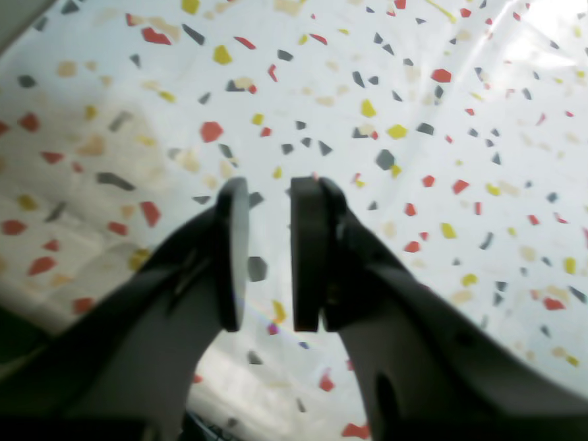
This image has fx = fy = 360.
Pixel <21, 186> has a depth from the camera of 17 cm.
The z-distance from the camera to the table at <440, 146> is 25 cm.
Pixel <299, 166> is at a depth of 22 cm.
From the camera's viewpoint, the farther of pixel <125, 227> and pixel <519, 113> is pixel <519, 113>.
The image puts pixel <91, 33> at a depth of 19 cm.
